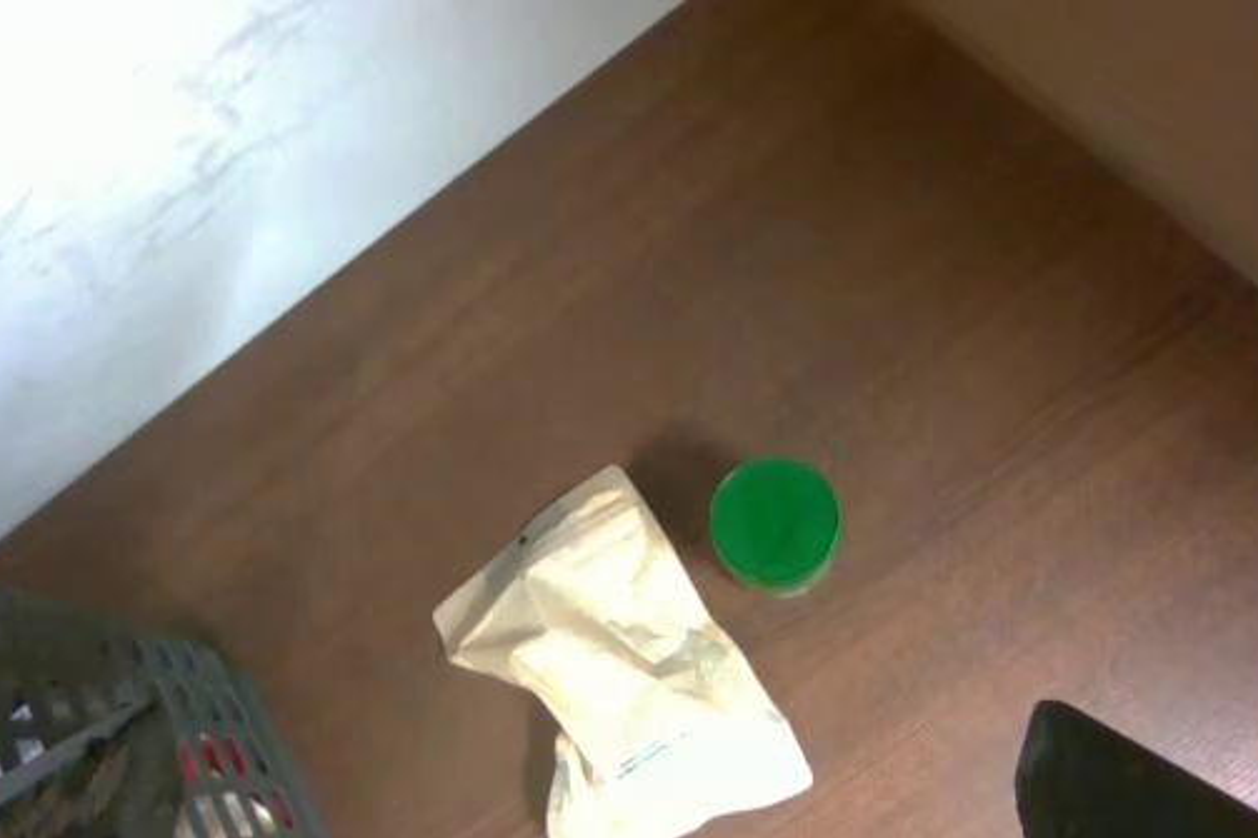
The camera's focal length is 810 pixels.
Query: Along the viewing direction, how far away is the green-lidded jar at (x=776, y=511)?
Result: 41.6 cm.
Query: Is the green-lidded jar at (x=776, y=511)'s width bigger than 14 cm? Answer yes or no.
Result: No.
